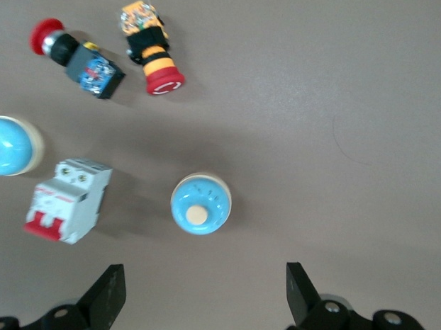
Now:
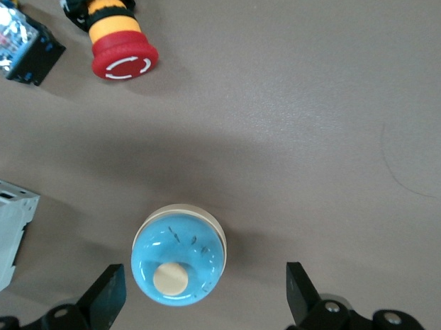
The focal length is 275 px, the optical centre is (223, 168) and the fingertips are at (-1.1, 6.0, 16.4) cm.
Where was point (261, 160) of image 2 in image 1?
[253, 142]
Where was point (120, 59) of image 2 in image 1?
[163, 84]
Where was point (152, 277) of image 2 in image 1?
[185, 215]
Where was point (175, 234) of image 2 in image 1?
[198, 189]
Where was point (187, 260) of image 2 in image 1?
[206, 204]
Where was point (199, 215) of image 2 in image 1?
[213, 178]
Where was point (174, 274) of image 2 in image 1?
[198, 212]
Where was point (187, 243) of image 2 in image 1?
[205, 194]
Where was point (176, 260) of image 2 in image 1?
[199, 204]
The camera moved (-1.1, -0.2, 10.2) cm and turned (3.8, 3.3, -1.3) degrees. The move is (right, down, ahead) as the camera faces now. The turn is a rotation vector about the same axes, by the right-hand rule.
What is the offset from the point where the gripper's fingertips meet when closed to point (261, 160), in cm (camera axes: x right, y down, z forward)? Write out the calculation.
Same point in image 1: (253, 142)
Lens distortion: small
With the camera's turn undone = (253, 142) rotated by (-3.8, -3.3, 1.3) degrees = (237, 161)
Disparity in x = 237 - 261 = -24 px
Pixels from centre = 237 - 223 = 14 px
Depth = (focal length * move right - pixels from centre * move ahead) / disparity = (275 * (-1.1) - 14 * 10.2) / (-24) = (-302.5 - 142.8) / (-24) = -445.3 / (-24) = 18.6 cm
Right of the camera = (x - centre x) * depth / focal length = (261 - 223) * 18.6 / 275 = 2.6 cm
Down from the camera = (y - centre y) * depth / focal length = (160 - 168) * 18.6 / 275 = -0.5 cm
Offset = (right, down, depth) - fingertips = (2.6, -0.5, 18.6) - (-1.1, 6.0, 16.4) = (3.7, -6.5, 2.2) cm
Between the fingers? no
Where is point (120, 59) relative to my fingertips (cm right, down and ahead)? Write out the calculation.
Same point in image 1: (163, 84)
Lens distortion: small
With the camera's turn undone = (163, 84) rotated by (-3.8, -3.3, 1.3) degrees = (149, 101)
Disparity in y = 101 - 59 = 42 px
Pixels from centre = 101 - 168 = -67 px
Depth = (focal length * move down - pixels from centre * move ahead) / disparity = (275 * (-0.2) - (-67) * 10.2) / 42 = (-55 - (-683.4)) / 42 = 628.4 / 42 = 15.0 cm
Right of the camera = (x - centre x) * depth / focal length = (120 - 223) * 15.0 / 275 = -5.6 cm
Down from the camera = (y - centre y) * depth / focal length = (59 - 168) * 15.0 / 275 = -5.9 cm
Offset = (right, down, depth) - fingertips = (-5.6, -5.9, 15.0) - (-1.1, 6.0, 16.4) = (-4.5, -11.9, -1.4) cm
Between the fingers? no
